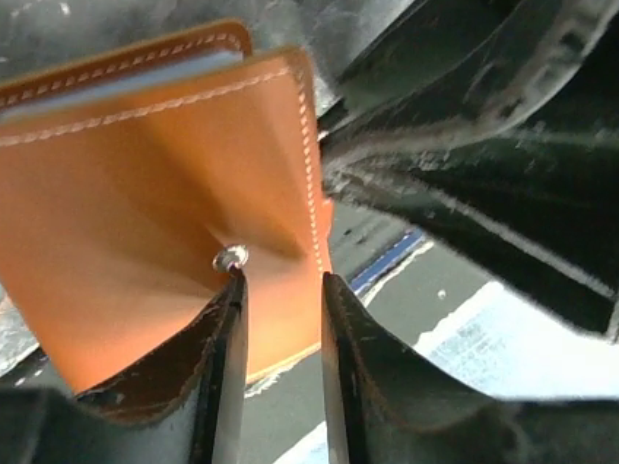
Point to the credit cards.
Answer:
(159, 72)

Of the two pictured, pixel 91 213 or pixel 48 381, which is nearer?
pixel 91 213

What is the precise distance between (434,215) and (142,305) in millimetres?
73

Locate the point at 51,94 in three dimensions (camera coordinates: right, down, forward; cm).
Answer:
(-5.2, -2.8, 11.2)

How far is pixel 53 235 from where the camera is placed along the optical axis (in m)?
0.118

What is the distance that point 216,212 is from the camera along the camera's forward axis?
0.127 m

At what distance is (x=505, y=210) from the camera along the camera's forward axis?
10.8 cm

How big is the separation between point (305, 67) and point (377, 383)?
0.061 m

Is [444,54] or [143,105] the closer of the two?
[143,105]

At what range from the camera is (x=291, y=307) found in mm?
163

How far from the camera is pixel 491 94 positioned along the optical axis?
3.13 inches

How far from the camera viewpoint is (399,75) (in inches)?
5.46

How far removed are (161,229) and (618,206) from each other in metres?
0.090

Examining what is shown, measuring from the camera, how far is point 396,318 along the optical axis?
0.224 m

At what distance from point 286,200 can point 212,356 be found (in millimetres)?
50

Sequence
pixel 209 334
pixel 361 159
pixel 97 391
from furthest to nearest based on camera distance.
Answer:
pixel 361 159
pixel 209 334
pixel 97 391

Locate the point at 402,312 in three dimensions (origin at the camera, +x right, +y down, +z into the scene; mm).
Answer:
(36, 31, 224)

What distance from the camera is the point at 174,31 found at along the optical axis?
128mm
